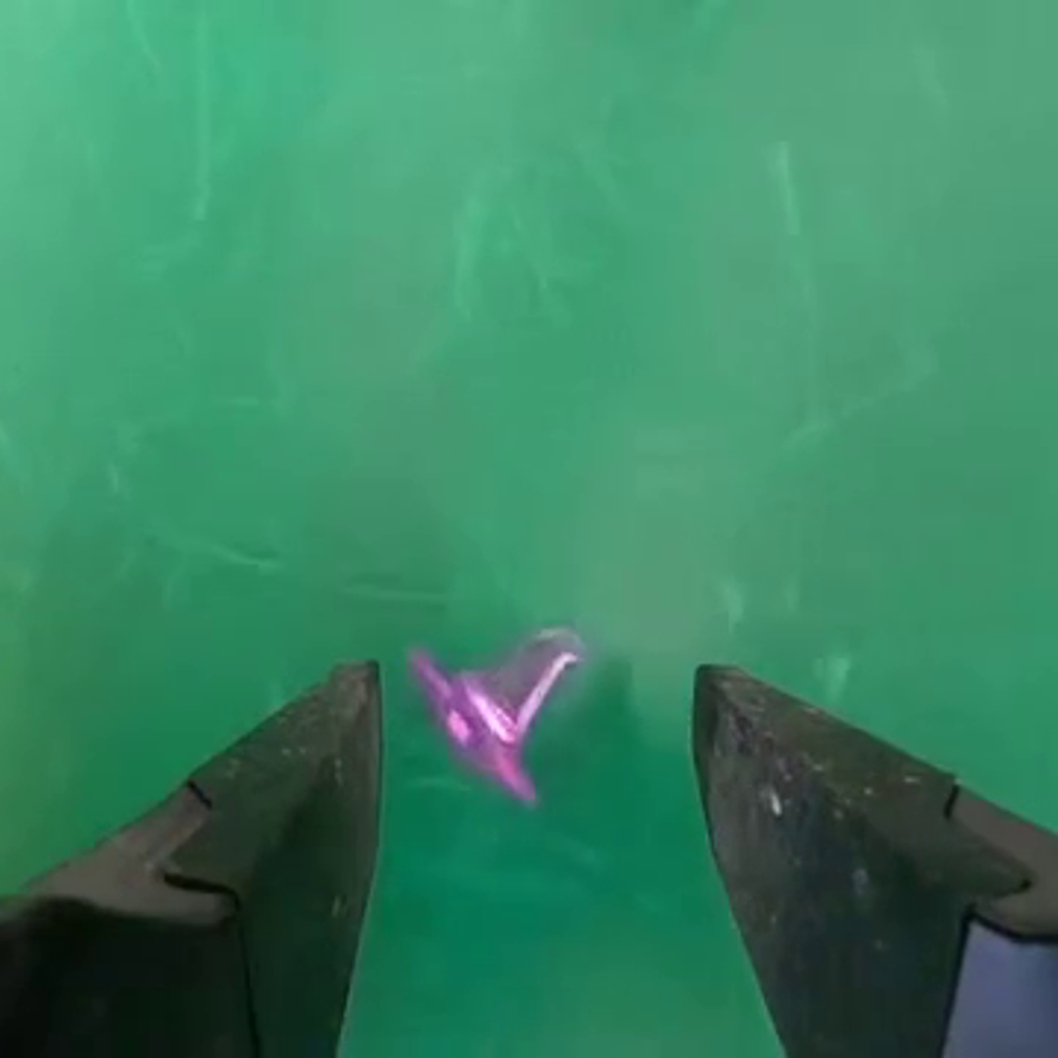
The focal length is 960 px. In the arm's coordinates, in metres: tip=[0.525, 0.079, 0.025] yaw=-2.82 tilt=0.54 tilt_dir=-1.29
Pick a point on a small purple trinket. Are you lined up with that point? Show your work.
Small purple trinket: pixel (483, 700)
Going straight down, the gripper lands at: (525, 707)
Gap right in the picture ≈ -0.006 m
Gap up in the picture ≈ 0.001 m
Picture right, in the arm's axes = (cos(yaw), sin(yaw)) = (cos(-2.82), sin(-2.82)) = (-0.949, -0.316)
Picture up, in the arm's axes = (-sin(yaw), cos(yaw)) = (0.316, -0.949)
Move = gap right · picture right + gap up · picture up = -0.006 · (-0.949, -0.316) + 0.001 · (0.316, -0.949) = (0.006, 0.001) m
Target = tip + move = (0.525, 0.079) + (0.006, 0.001) = (0.531, 0.080) m
Distance to move = √(0.006² + 0.001²) = 0.006 m
Lined up (within 0.02 m)? 0.006 < 0.02, so yes
